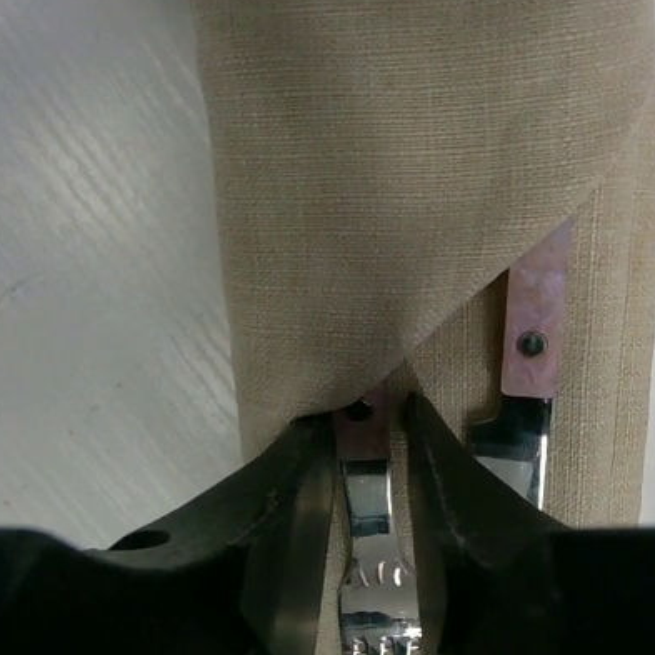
Please say if the cloth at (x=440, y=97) is on the left or right of the tool.
(a) right
(b) left
Answer: (a)
How far should I advance the hand so its fingertips are level with the cloth?
(a) 3.1 cm
(b) 1.6 cm
(c) 5.9 cm
Answer: (a)
does the fork at (x=377, y=594) fall within 3 cm of gripper tips
(a) No
(b) Yes
Answer: (a)
